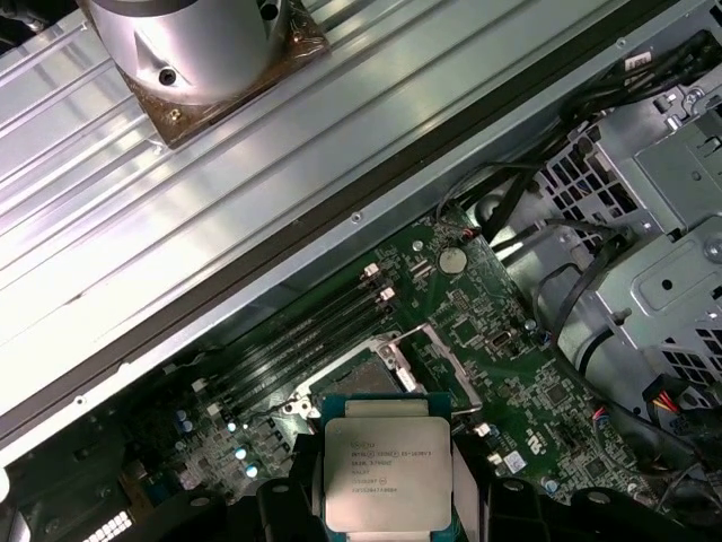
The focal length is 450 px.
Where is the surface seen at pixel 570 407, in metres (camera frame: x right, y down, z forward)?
(0.152, 0.095, 0.322)

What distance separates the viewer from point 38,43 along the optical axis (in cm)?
38.0

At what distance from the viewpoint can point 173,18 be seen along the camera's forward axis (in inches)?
11.12

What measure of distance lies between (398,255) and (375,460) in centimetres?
20.6

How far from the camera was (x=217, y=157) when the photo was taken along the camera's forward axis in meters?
0.37

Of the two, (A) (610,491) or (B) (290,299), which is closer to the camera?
(A) (610,491)

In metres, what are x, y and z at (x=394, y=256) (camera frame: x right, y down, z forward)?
(0.025, -0.015, 0.335)

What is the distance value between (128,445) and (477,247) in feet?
0.96

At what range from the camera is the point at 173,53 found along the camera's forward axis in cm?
31.3

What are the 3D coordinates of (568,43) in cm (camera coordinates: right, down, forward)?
(9.0, -10.1, 19.2)

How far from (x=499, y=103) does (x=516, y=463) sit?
0.824 feet

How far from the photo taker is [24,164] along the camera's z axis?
374mm

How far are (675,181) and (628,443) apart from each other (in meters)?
0.20

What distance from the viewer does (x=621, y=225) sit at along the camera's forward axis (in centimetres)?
28.1

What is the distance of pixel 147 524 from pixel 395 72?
36.2 cm

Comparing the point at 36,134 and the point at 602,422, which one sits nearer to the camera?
the point at 602,422

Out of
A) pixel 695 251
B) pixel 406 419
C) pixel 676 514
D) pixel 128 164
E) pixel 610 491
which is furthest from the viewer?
pixel 128 164

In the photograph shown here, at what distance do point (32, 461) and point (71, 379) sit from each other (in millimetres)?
65

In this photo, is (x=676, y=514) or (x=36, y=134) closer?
(x=676, y=514)

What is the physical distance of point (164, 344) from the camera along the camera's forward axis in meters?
0.18

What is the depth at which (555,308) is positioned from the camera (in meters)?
0.34

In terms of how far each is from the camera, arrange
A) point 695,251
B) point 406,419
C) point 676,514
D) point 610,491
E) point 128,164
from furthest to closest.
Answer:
point 128,164 > point 676,514 > point 695,251 > point 406,419 > point 610,491

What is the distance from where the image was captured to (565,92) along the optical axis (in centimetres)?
19.0
